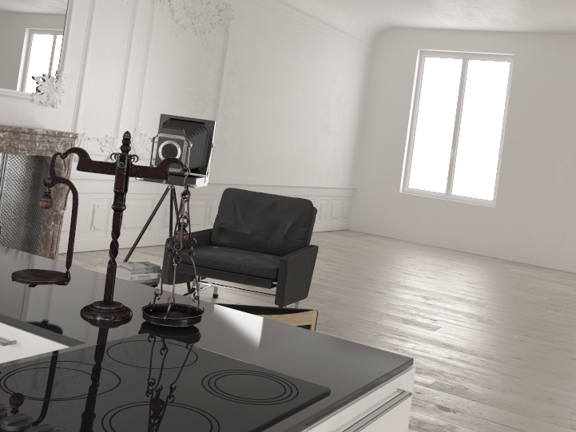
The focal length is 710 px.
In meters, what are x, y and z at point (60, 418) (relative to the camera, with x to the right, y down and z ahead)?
(-0.37, 0.33, 1.24)

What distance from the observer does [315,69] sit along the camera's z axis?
439 inches

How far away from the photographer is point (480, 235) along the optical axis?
12.0 meters

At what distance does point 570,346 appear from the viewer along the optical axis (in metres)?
6.15

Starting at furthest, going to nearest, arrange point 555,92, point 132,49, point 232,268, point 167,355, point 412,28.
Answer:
point 412,28
point 555,92
point 132,49
point 232,268
point 167,355

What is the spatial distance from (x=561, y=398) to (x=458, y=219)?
766 centimetres

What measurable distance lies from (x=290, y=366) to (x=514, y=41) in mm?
11110

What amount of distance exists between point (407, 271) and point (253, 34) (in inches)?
149

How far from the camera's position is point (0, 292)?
6.61ft

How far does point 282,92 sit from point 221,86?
155 centimetres

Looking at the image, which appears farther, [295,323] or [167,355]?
[295,323]

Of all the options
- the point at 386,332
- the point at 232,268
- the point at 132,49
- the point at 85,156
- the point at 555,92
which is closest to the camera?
the point at 85,156

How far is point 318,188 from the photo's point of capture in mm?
11871

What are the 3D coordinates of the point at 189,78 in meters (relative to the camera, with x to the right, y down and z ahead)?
(-1.20, -1.68, 8.57)

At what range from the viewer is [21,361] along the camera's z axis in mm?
1502

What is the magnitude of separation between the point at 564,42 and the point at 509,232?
328cm

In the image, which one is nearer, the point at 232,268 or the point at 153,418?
the point at 153,418

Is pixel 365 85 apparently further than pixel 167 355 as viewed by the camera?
Yes

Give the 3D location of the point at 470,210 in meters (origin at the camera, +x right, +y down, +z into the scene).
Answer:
(3.14, -0.09, 12.05)

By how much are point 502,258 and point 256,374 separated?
10869 mm

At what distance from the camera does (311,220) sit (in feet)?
19.8

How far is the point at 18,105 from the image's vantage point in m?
6.59

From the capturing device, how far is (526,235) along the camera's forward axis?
11.6 meters
